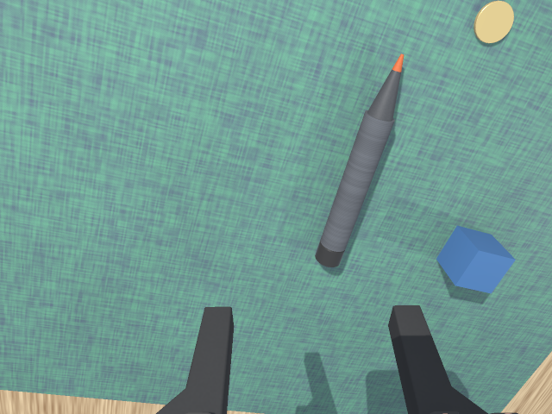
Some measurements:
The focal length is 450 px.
If I drew a straight line from the cube seen at 474,260 to the marker seen at 360,171, how long would it be?
A. 153 millimeters
B. 50 millimeters
C. 88 millimeters
D. 29 millimeters
C

Is the marker seen at 360,171 less than 90 millimeters out from the lens?
A. Yes
B. No
B

Depth ordering question: the coin seen at 493,21 in front of the cube seen at 474,260 relative to the camera?
A. Yes
B. No
A

Tell me if pixel 542,103 is nearer to the camera than 600 millimeters.
A. Yes
B. No
A

